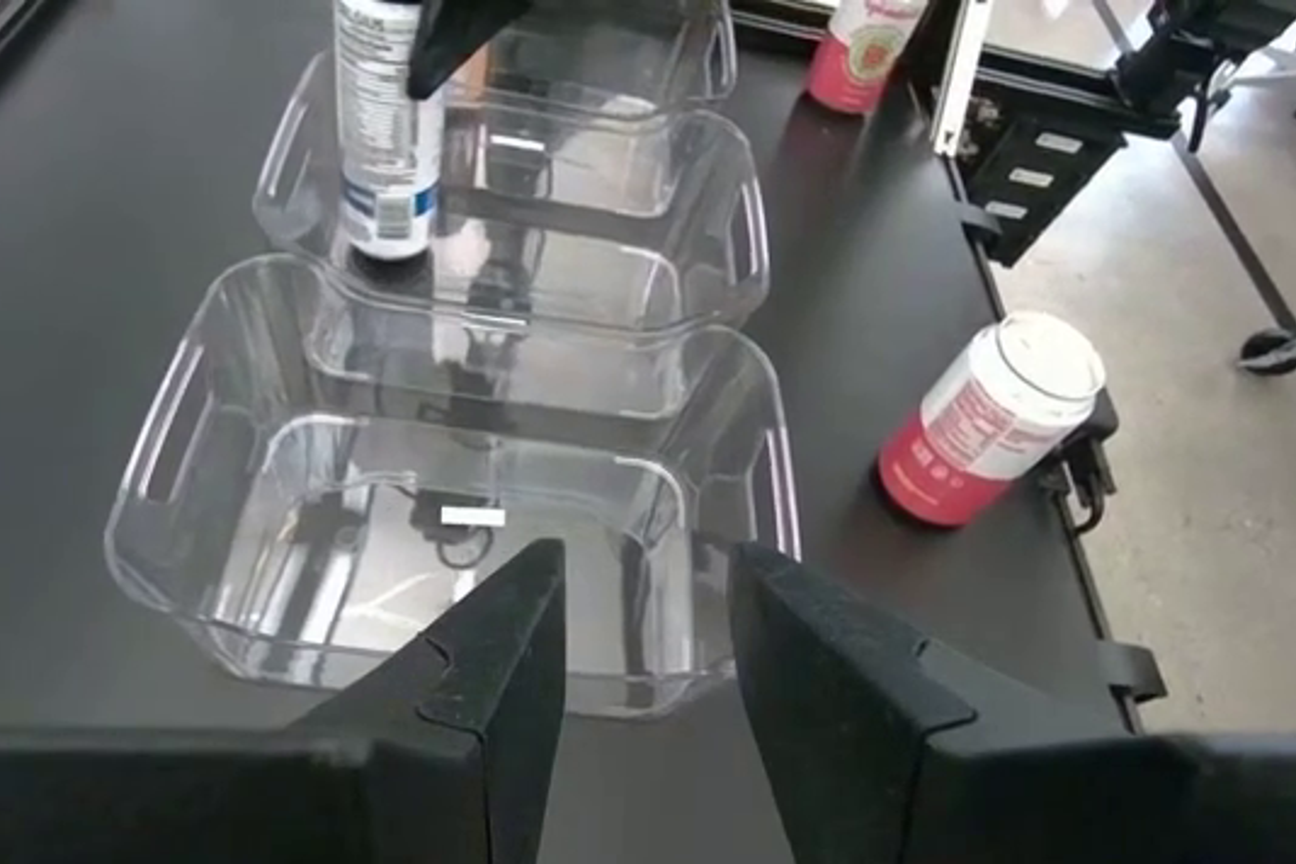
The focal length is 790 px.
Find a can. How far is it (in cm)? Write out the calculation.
Location: (1010, 396)
Opposite edges: (902, 506), (1076, 332)
Apparent size = sqrt((1076 - 902)^2 + (506 - 332)^2) = 246 px
Physical size ≈ 12.5 cm
Distance = focal length * physical size / apparent size = 790 * 12.5 / 246 = 40.1 cm
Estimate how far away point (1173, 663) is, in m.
1.465
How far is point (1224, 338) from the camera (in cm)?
205.0
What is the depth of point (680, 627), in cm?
39.1
